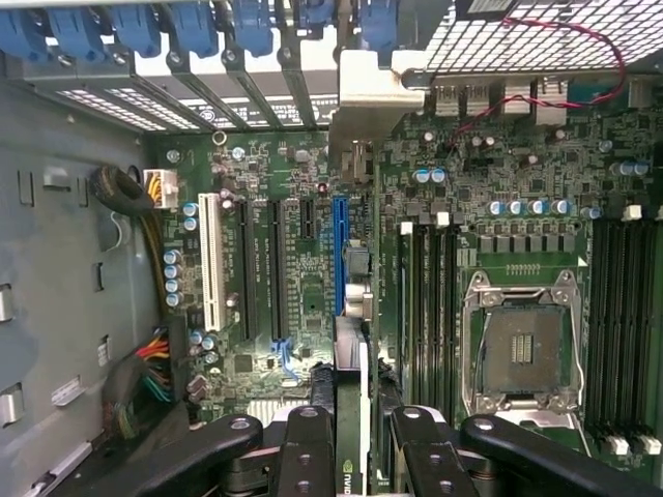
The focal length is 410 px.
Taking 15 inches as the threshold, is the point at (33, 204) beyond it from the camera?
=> No.
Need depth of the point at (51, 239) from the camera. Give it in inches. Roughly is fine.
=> 7 inches.
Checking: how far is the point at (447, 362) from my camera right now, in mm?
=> 264 millimeters.
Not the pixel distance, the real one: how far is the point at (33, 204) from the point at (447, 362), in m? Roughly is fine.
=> 0.24 meters.
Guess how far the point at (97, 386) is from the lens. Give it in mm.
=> 204 millimeters.
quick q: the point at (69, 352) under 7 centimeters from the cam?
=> No.
